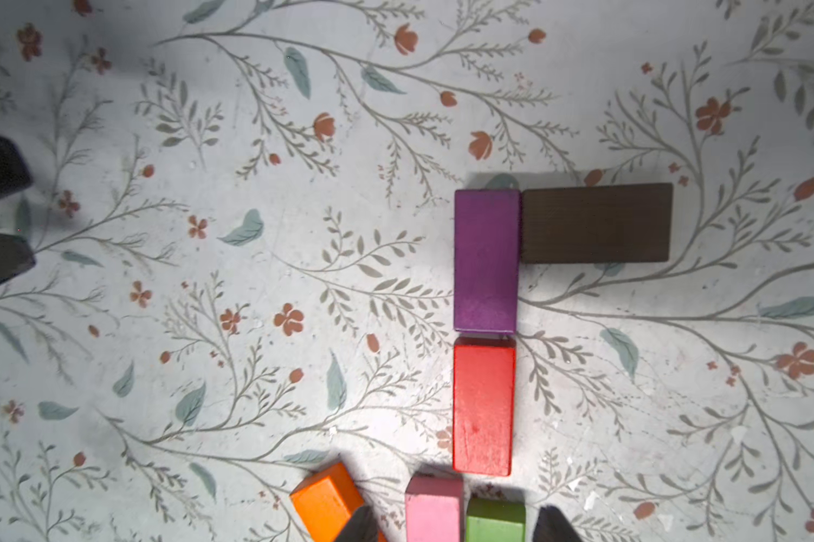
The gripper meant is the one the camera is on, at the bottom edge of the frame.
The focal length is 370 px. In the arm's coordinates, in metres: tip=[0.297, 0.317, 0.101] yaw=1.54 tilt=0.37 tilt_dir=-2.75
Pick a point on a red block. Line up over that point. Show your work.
Red block: at (485, 359)
Spot straight below the gripper: (490, 412)
Gap right in the picture ≈ -0.003 m
Gap up in the picture ≈ 0.024 m
Picture right, in the arm's axes = (cos(yaw), sin(yaw)) = (cos(1.54), sin(1.54)) = (0.031, 1.000)
Picture up, in the arm's axes = (-sin(yaw), cos(yaw)) = (-1.000, 0.031)
Move = gap right * picture right + gap up * picture up = -0.003 * (0.031, 1.000) + 0.024 * (-1.000, 0.031) = (-0.024, -0.002) m
Target = tip + move = (0.297, 0.317) + (-0.024, -0.002) = (0.273, 0.315) m
Length of the move = sqrt((-0.024)^2 + (-0.002)^2) = 0.024 m
Already lined up (within 0.02 m)? 0.024 >= 0.02, so no
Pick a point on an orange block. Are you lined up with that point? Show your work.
Orange block: at (327, 497)
Spot straight below the gripper: (490, 412)
Gap right in the picture ≈ -0.087 m
Gap up in the picture ≈ -0.050 m
Picture right, in the arm's axes = (cos(yaw), sin(yaw)) = (cos(1.54), sin(1.54)) = (0.031, 1.000)
Picture up, in the arm's axes = (-sin(yaw), cos(yaw)) = (-1.000, 0.031)
Move = gap right * picture right + gap up * picture up = -0.087 * (0.031, 1.000) + (-0.050) * (-1.000, 0.031) = (0.047, -0.089) m
Target = tip + move = (0.297, 0.317) + (0.047, -0.089) = (0.344, 0.228) m
Length of the move = sqrt(0.047^2 + (-0.089)^2) = 0.101 m
Lined up (within 0.02 m)? 0.101 >= 0.02, so no
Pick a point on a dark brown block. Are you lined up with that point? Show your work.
Dark brown block: at (580, 224)
Spot straight below the gripper: (490, 412)
Gap right in the picture ≈ 0.037 m
Gap up in the picture ≈ 0.079 m
Picture right, in the arm's axes = (cos(yaw), sin(yaw)) = (cos(1.54), sin(1.54)) = (0.031, 1.000)
Picture up, in the arm's axes = (-sin(yaw), cos(yaw)) = (-1.000, 0.031)
Move = gap right * picture right + gap up * picture up = 0.037 * (0.031, 1.000) + 0.079 * (-1.000, 0.031) = (-0.078, 0.039) m
Target = tip + move = (0.297, 0.317) + (-0.078, 0.039) = (0.219, 0.356) m
Length of the move = sqrt((-0.078)^2 + 0.039^2) = 0.087 m
Lined up (within 0.02 m)? 0.087 >= 0.02, so no
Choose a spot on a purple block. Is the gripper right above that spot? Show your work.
Purple block: at (485, 208)
Spot straight below the gripper: (490, 412)
Gap right in the picture ≈ -0.004 m
Gap up in the picture ≈ 0.086 m
Picture right, in the arm's axes = (cos(yaw), sin(yaw)) = (cos(1.54), sin(1.54)) = (0.031, 1.000)
Picture up, in the arm's axes = (-sin(yaw), cos(yaw)) = (-1.000, 0.031)
Move = gap right * picture right + gap up * picture up = -0.004 * (0.031, 1.000) + 0.086 * (-1.000, 0.031) = (-0.086, -0.001) m
Target = tip + move = (0.297, 0.317) + (-0.086, -0.001) = (0.211, 0.316) m
Length of the move = sqrt((-0.086)^2 + (-0.001)^2) = 0.086 m
Lined up (within 0.02 m)? 0.086 >= 0.02, so no
